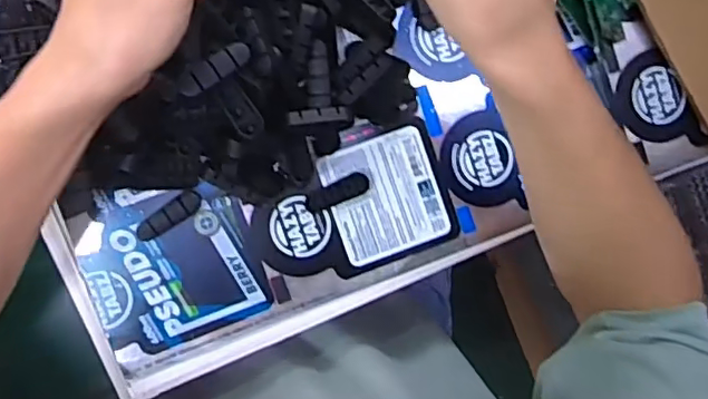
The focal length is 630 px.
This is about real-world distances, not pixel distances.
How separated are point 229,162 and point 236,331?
0.14 metres

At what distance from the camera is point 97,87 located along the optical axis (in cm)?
28.4

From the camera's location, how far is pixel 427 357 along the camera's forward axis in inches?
19.09

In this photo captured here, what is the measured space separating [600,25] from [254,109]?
0.852 ft

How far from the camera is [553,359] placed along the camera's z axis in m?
0.41

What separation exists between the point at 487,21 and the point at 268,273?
258mm

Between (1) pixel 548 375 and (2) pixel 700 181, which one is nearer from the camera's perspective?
(1) pixel 548 375

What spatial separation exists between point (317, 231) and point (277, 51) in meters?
0.13

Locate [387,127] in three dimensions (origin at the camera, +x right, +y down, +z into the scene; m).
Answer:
(0.024, -0.052, 0.457)

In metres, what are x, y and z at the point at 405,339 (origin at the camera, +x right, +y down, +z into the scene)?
(0.041, 0.114, 0.517)

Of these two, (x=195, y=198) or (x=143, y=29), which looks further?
(x=195, y=198)

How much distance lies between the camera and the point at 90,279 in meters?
0.43

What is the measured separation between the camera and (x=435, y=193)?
18.36 inches

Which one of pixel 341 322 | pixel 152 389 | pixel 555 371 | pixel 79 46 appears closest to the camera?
pixel 79 46

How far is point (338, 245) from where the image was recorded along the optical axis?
45.8 centimetres

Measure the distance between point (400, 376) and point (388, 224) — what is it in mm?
108

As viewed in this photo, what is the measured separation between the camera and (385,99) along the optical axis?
1.458ft

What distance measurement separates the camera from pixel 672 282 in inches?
14.31

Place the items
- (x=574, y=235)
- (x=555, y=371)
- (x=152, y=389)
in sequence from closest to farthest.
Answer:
1. (x=574, y=235)
2. (x=555, y=371)
3. (x=152, y=389)

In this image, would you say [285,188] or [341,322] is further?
[341,322]

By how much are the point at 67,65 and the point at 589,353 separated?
0.32 metres

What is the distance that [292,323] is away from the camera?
1.513 feet

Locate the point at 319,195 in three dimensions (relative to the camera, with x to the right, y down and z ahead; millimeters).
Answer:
(-25, -3, 449)
